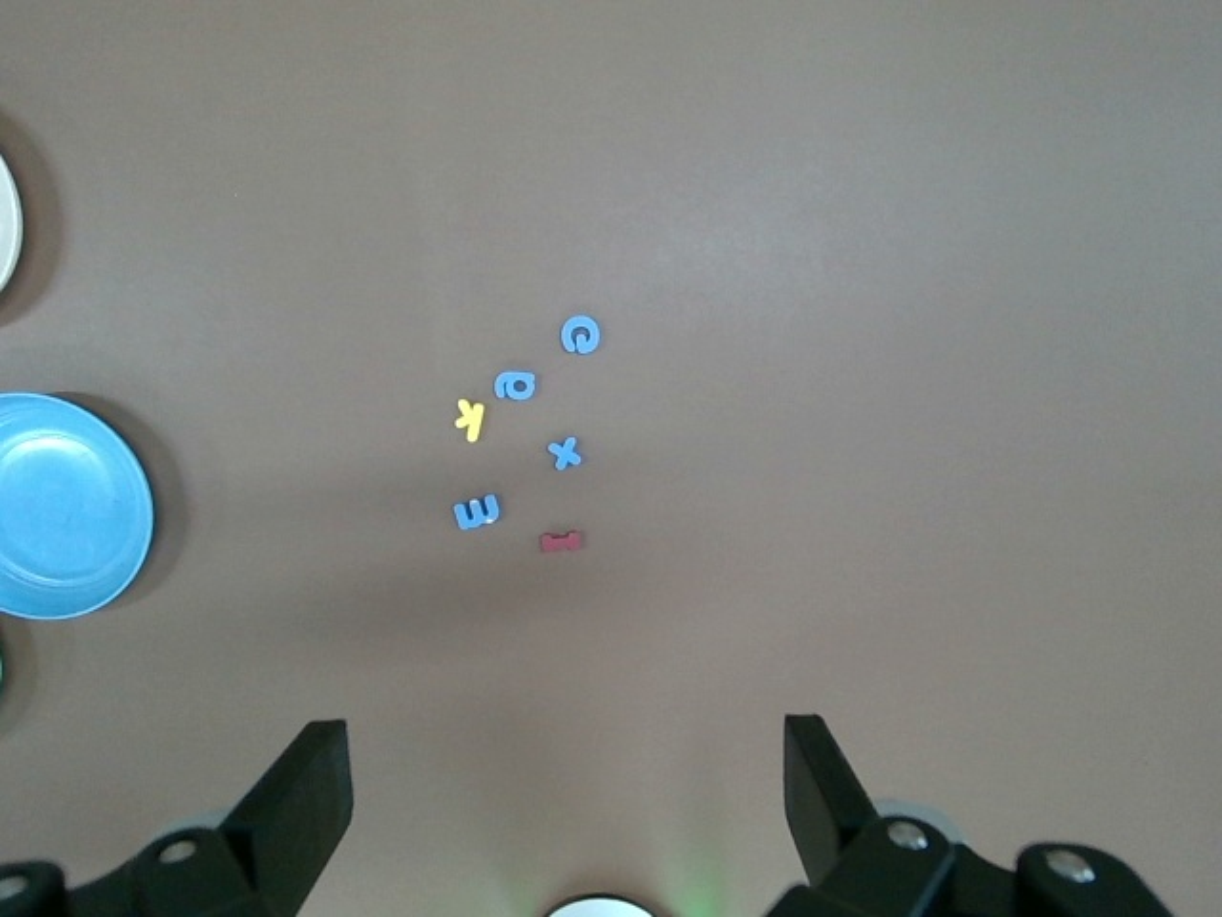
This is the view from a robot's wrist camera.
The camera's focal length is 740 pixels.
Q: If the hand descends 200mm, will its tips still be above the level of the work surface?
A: yes
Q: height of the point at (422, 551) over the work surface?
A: Measured up from the work surface, the point at (422, 551) is at 0mm.
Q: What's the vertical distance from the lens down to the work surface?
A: The camera is 632mm above the work surface.
